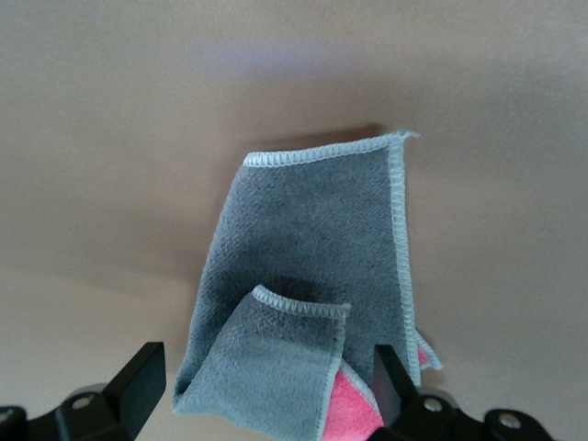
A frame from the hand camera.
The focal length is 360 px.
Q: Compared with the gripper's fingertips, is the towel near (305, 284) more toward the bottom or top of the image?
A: Top
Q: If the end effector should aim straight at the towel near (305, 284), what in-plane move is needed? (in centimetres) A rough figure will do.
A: Right: 2 centimeters, then up: 3 centimeters
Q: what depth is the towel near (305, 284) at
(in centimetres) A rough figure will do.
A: 18 centimeters
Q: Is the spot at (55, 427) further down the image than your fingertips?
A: Yes
